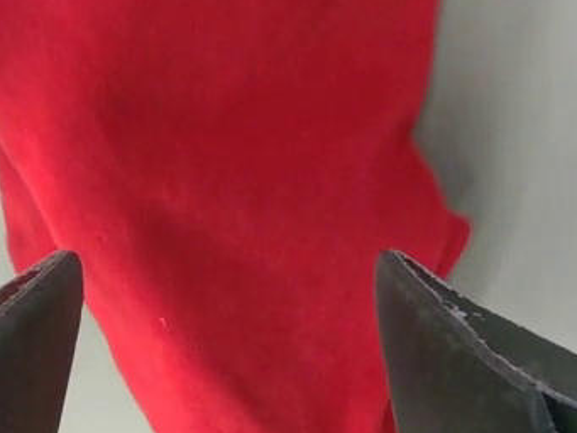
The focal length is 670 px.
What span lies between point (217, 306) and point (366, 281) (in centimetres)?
4.9

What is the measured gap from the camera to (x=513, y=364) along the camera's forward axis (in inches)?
3.52

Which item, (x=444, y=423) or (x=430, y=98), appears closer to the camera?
(x=444, y=423)

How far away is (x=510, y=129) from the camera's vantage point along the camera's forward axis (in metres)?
0.228

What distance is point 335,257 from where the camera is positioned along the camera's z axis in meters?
0.217

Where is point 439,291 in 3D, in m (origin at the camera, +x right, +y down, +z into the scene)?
(0.027, 0.013, 0.121)

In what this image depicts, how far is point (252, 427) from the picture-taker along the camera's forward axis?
0.702 ft

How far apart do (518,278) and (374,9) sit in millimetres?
104

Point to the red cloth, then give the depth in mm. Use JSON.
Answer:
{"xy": [212, 102], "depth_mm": 199}

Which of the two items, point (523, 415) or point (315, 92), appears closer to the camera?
point (523, 415)

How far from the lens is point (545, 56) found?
221mm

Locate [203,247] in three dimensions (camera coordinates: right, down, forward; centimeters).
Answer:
(-2.6, 0.9, 20.4)

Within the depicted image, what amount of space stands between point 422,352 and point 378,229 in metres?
0.106

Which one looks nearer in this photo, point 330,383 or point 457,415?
point 457,415

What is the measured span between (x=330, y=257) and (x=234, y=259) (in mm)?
32

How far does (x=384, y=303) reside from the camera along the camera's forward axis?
143mm

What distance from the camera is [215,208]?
20.4 centimetres

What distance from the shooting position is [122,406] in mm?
297
